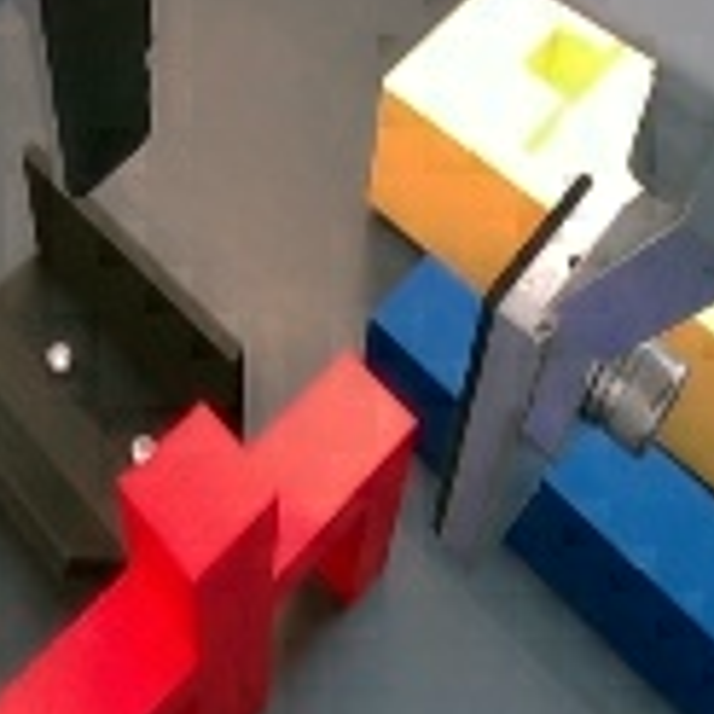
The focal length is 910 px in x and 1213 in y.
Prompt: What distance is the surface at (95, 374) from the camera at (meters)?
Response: 0.36 meters

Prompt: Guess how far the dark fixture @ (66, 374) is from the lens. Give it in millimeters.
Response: 359 millimeters

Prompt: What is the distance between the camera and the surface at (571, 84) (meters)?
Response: 0.43 meters

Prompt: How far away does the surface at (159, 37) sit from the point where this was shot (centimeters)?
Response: 48 centimeters

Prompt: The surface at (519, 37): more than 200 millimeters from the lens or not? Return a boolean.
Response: True

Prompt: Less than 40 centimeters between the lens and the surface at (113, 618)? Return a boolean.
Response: True

